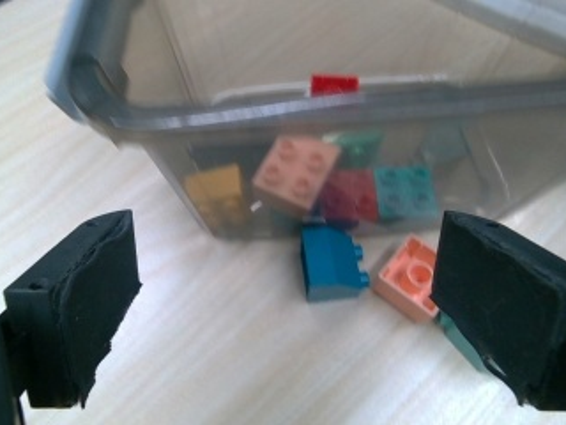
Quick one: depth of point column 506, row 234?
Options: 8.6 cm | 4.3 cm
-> 8.6 cm
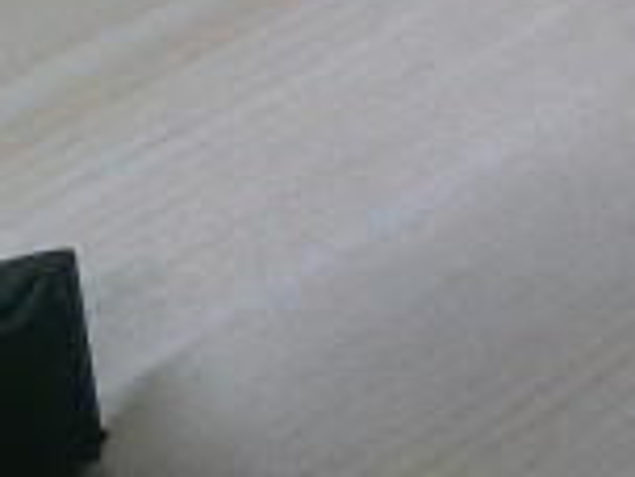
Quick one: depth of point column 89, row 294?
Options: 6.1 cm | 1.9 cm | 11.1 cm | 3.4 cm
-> 11.1 cm
